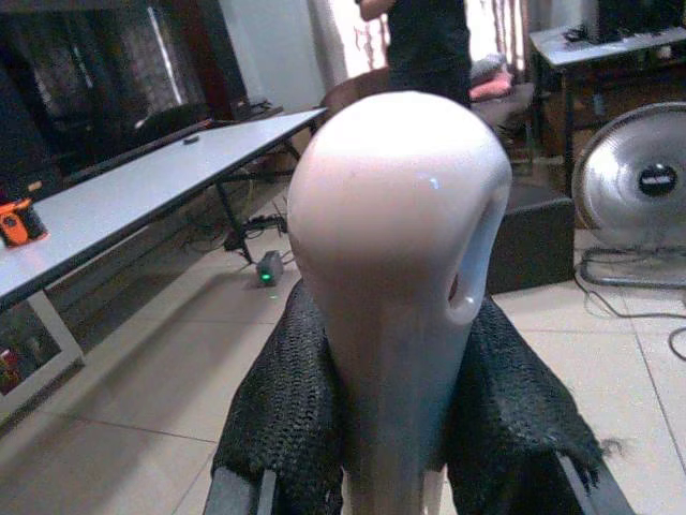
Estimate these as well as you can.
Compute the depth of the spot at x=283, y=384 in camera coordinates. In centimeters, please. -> 6.2 centimeters
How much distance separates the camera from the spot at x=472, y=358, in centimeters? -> 6.8 centimeters
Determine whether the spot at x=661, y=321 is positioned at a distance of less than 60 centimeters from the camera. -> no
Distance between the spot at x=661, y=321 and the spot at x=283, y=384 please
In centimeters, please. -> 128.3 centimeters
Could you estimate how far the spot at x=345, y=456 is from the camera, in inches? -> 2.9 inches
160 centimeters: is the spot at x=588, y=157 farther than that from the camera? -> no
